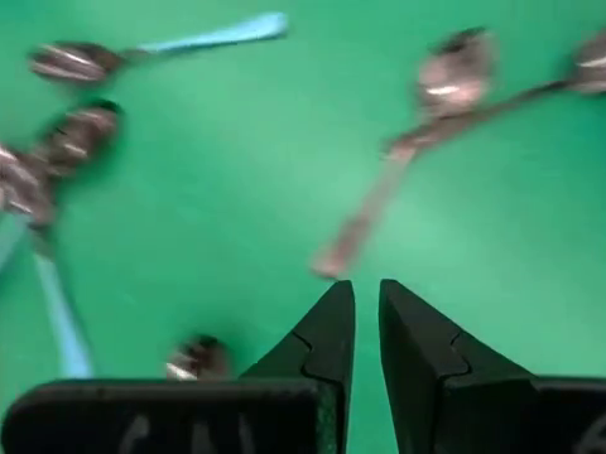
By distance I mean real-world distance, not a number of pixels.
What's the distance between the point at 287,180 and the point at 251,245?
~4.8 centimeters
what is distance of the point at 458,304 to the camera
~24.0 centimeters
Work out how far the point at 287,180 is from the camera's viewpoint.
~27.0 centimeters
